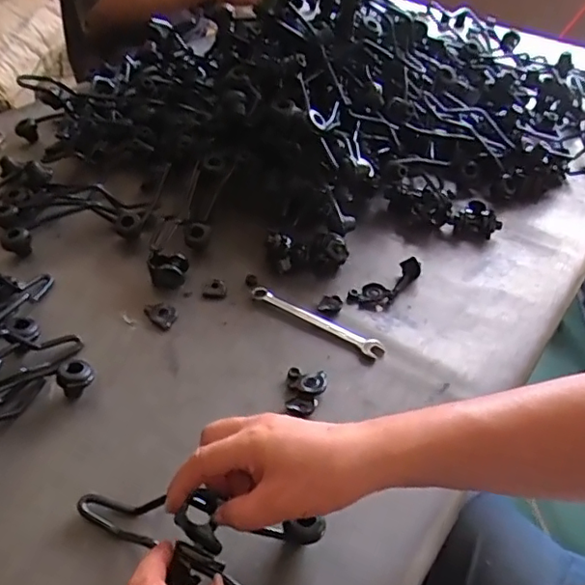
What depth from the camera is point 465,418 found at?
394mm

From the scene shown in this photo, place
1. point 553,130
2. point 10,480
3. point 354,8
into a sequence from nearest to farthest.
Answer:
point 10,480
point 354,8
point 553,130

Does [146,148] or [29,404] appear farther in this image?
[146,148]

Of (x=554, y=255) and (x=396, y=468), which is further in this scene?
(x=554, y=255)

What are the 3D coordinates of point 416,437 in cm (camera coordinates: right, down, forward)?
(8.4, 9.9, 38.3)

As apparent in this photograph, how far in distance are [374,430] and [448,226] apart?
460 millimetres

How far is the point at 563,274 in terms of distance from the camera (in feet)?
2.372

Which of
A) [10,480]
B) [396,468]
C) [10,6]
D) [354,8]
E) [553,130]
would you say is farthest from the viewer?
[10,6]

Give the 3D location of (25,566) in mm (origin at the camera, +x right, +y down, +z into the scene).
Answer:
(-199, 205, 422)

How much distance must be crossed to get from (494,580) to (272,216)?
49.0 cm

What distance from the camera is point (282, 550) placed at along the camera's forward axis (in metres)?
0.434

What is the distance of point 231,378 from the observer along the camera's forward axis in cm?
57.0

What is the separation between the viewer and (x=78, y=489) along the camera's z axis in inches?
18.90

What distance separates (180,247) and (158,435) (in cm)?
25.6

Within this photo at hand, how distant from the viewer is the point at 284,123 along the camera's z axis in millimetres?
738

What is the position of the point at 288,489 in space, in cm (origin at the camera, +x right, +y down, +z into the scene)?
(-0.3, 12.8, 36.5)

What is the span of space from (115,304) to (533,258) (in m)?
0.535

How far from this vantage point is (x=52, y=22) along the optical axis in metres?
1.789

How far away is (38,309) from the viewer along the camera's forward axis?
0.625 meters

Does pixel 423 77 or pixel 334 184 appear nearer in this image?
pixel 334 184

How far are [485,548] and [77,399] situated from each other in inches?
16.47

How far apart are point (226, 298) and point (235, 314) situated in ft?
0.091

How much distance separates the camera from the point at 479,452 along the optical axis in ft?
1.285
